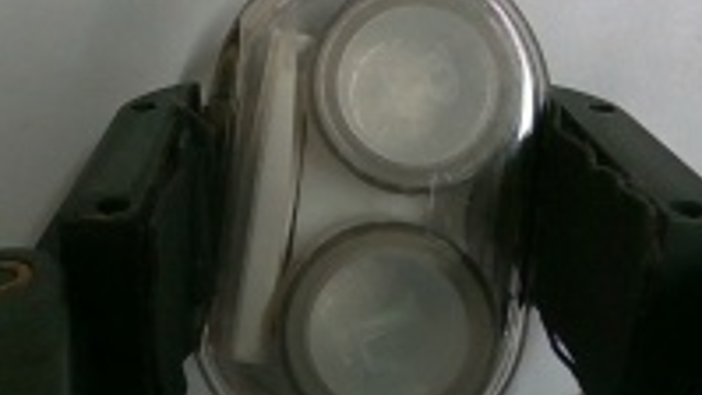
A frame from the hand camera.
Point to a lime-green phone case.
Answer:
I don't see any lime-green phone case in this image.
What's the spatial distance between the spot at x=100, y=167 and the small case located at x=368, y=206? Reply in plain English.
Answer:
Measured in 3D, the distance from the spot at x=100, y=167 to the small case located at x=368, y=206 is 2.8 cm.
